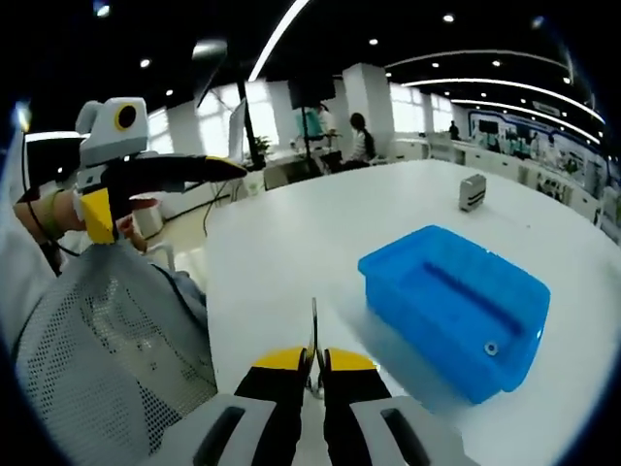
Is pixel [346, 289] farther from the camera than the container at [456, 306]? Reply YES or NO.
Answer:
YES.
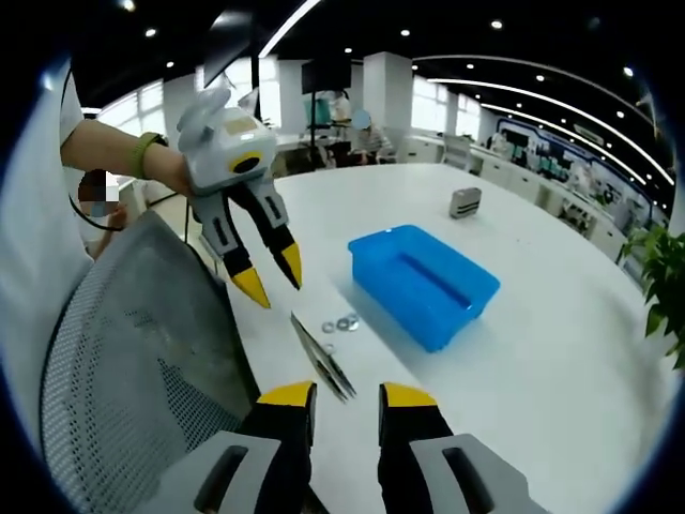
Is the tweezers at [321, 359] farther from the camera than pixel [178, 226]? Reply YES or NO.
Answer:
NO.
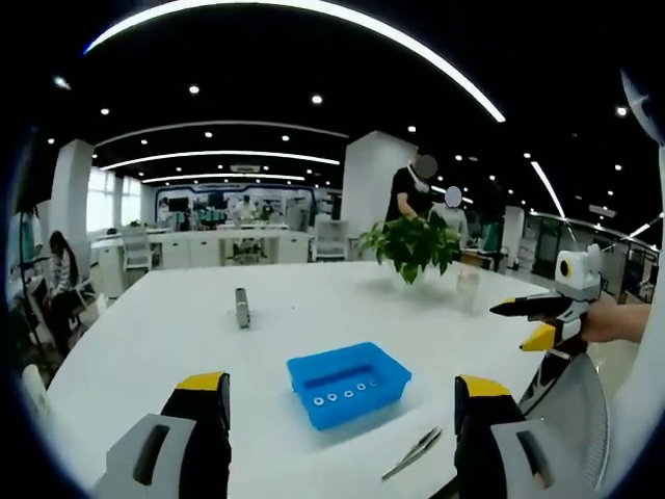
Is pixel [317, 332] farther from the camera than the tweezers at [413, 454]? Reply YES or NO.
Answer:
YES.
